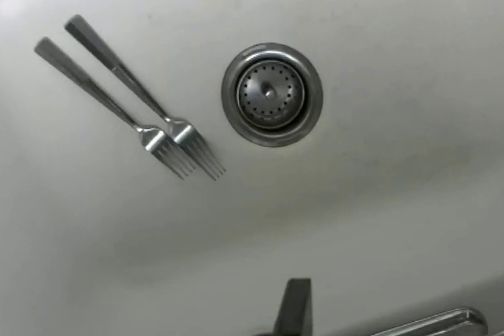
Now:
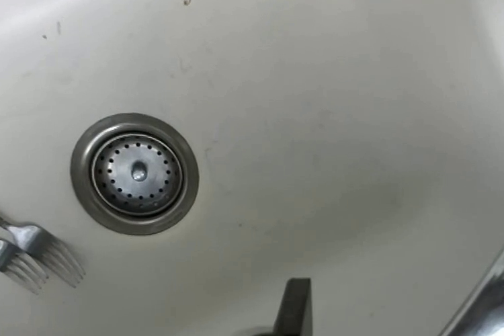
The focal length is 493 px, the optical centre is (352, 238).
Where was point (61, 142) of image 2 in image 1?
[219, 55]
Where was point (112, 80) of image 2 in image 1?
[274, 14]
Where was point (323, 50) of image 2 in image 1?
[445, 27]
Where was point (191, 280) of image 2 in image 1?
[298, 190]
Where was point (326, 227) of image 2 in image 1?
[409, 169]
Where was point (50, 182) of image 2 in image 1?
[206, 89]
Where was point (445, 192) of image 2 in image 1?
out of view
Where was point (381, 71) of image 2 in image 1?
[484, 56]
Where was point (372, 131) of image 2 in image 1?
[464, 102]
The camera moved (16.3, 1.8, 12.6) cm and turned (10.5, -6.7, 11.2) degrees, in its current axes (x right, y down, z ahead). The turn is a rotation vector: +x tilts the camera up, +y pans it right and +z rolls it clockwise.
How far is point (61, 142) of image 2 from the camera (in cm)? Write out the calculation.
Match in image 1: (219, 55)
Lens distortion: small
Without the rotation = (219, 55) rotated by (-10.5, 6.7, -11.2) degrees = (261, 177)
Shift in x = 261 - 61 = 200 px
Pixels from centre = 261 - 352 = -91 px
Depth = (focal length * move right - pixels from centre * move ahead) / shift = (493 * 16.3 - (-91) * 12.6) / 200 = (8035.9 - (-1146.6)) / 200 = 9182.5 / 200 = 45.9 cm
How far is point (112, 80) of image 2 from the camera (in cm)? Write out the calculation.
Match in image 1: (274, 14)
Lens distortion: small
Without the rotation = (274, 14) rotated by (-10.5, 6.7, -11.2) degrees = (305, 130)
Shift in x = 305 - 112 = 193 px
Pixels from centre = 305 - 352 = -47 px
Depth = (focal length * move right - pixels from centre * move ahead) / shift = (493 * 16.3 - (-47) * 12.6) / 193 = (8035.9 - (-592.2)) / 193 = 8628.1 / 193 = 44.7 cm
